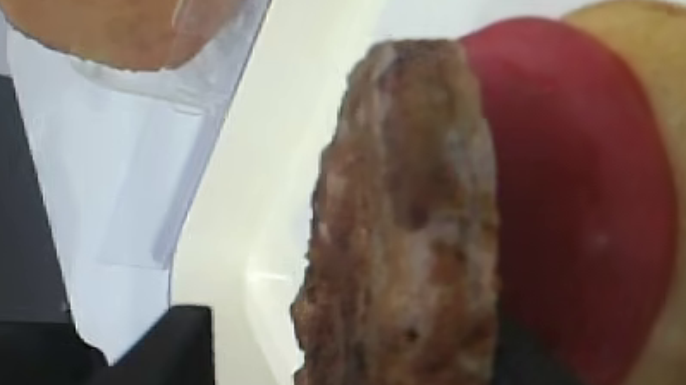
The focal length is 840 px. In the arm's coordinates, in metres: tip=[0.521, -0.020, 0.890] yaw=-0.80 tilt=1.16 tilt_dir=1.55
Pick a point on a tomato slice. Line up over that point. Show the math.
Tomato slice: pixel (587, 193)
Spot straight below the gripper: (641, 374)
Gap right in the picture ≈ 0.012 m (as if seen from straight overhead; perspective puts the point's pixel left of the landing spot)
Gap up in the picture ≈ 0.027 m
Picture right, in the arm's axes = (cos(yaw), sin(yaw)) = (cos(-0.80), sin(-0.80)) = (0.697, -0.717)
Picture up, in the arm's axes = (-sin(yaw), cos(yaw)) = (0.717, 0.697)
Move = gap right · picture right + gap up · picture up = 0.012 · (0.697, -0.717) + 0.027 · (0.717, 0.697) = (0.028, 0.010) m
New position = tip + move = (0.521, -0.020) + (0.028, 0.010) = (0.549, -0.010) m
Distance to move = √(0.028² + 0.010²) = 0.030 m
Lined up already (within 0.02 m)? 0.030 ≥ 0.02, so no
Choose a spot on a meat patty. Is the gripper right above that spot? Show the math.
Meat patty: pixel (396, 303)
Spot straight below the gripper: (641, 374)
Gap right in the picture ≈ 0.031 m (as if seen from straight overhead; perspective puts the point's pixel left of the landing spot)
Gap up in the picture ≈ 0.000 m
Picture right, in the arm's axes = (cos(yaw), sin(yaw)) = (cos(-0.80), sin(-0.80)) = (0.697, -0.717)
Picture up, in the arm's axes = (-sin(yaw), cos(yaw)) = (0.717, 0.697)
Move = gap right · picture right + gap up · picture up = 0.031 · (0.697, -0.717) + 0.000 · (0.717, 0.697) = (0.022, -0.022) m
New position = tip + move = (0.521, -0.020) + (0.022, -0.022) = (0.543, -0.042) m
Distance to move = √(0.022² + (-0.022)²) = 0.031 m
Lined up (within 0.02 m)? 0.031 ≥ 0.02, so no
